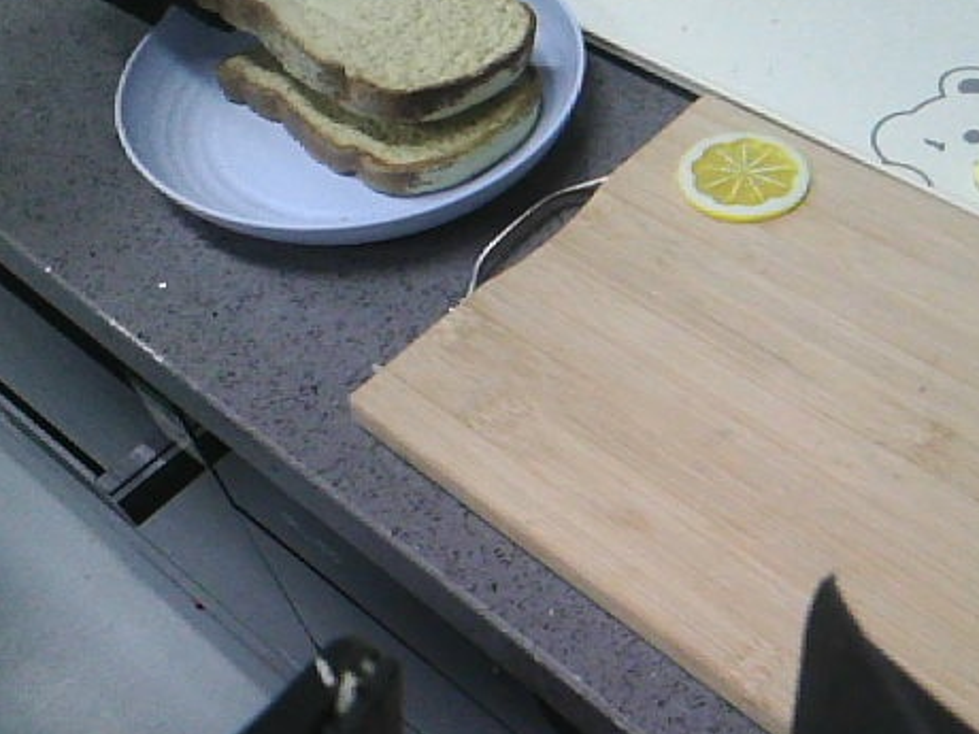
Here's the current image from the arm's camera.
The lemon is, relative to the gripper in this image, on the right.
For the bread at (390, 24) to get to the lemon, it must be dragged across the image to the right.
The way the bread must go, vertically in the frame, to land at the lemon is down.
